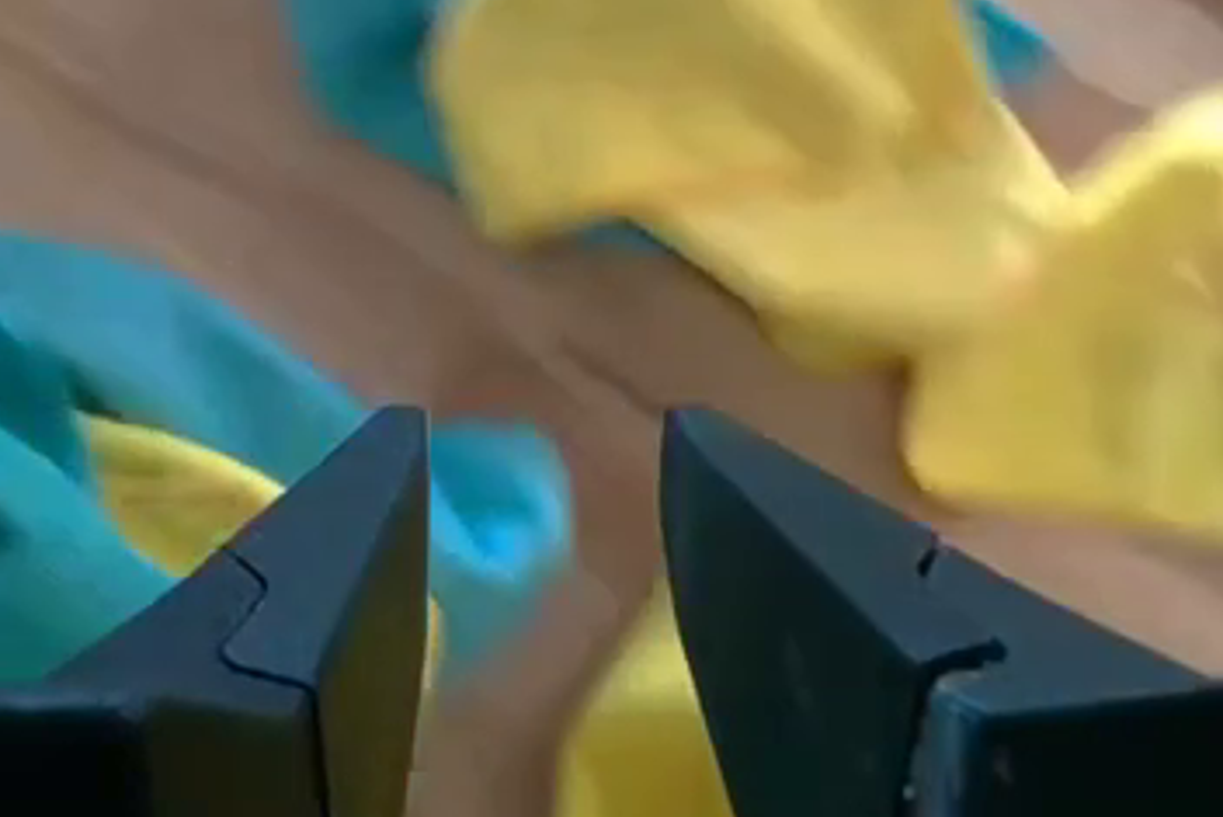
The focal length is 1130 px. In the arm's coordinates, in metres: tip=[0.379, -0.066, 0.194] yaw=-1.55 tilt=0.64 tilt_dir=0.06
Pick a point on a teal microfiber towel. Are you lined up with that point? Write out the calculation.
Teal microfiber towel: at (171, 366)
Where the gripper would land if lowered vertically: (517, 528)
Offset right in the picture ≈ -0.090 m
Offset up in the picture ≈ 0.040 m
Picture right, in the arm's axes = (cos(yaw), sin(yaw)) = (cos(-1.55), sin(-1.55)) = (0.021, -1.000)
Picture up, in the arm's axes = (-sin(yaw), cos(yaw)) = (1.000, 0.021)
Move = offset right × picture right + offset up × picture up = -0.090 × (0.021, -1.000) + 0.040 × (1.000, 0.021) = (0.038, 0.091) m
New position = tip + move = (0.379, -0.066) + (0.038, 0.091) = (0.417, 0.025) m
Length of the move = √(0.038² + 0.091²) = 0.099 m
Lined up (within 0.02 m)? 0.099 ≥ 0.02, so no
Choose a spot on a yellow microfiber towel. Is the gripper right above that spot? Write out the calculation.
Yellow microfiber towel: at (713, 81)
Where the gripper would land if lowered vertically: (517, 528)
Offset right in the picture ≈ 0.050 m
Offset up in the picture ≈ 0.111 m
Picture right, in the arm's axes = (cos(yaw), sin(yaw)) = (cos(-1.55), sin(-1.55)) = (0.021, -1.000)
Picture up, in the arm's axes = (-sin(yaw), cos(yaw)) = (1.000, 0.021)
Move = offset right × picture right + offset up × picture up = 0.050 × (0.021, -1.000) + 0.111 × (1.000, 0.021) = (0.112, -0.048) m
New position = tip + move = (0.379, -0.066) + (0.112, -0.048) = (0.491, -0.114) m
Length of the move = √(0.112² + (-0.048)²) = 0.122 m
Lined up (within 0.02 m)? 0.122 ≥ 0.02, so no
